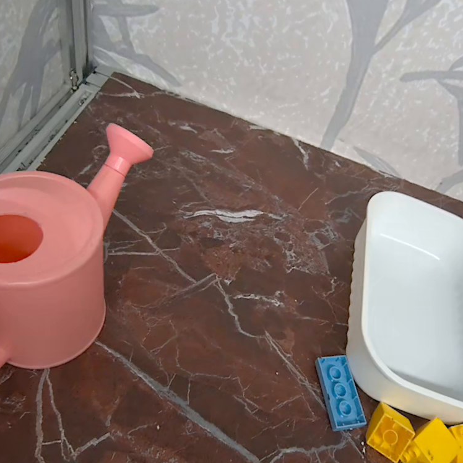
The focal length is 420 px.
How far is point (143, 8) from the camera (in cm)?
56.8
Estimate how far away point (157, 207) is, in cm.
47.8
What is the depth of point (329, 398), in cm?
38.7
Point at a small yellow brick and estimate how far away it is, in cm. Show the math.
Pixel: (389, 432)
Edge pixels: (370, 420), (407, 445)
Span in pixels = √((407 - 370)² + (445 - 420)²) = 45 px
Physical span ≈ 4.1 cm
Depth = focal length · physical span / span in pixels = 420 · 4.1 / 45 = 38.3 cm
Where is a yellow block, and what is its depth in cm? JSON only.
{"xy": [430, 454], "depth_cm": 36.4}
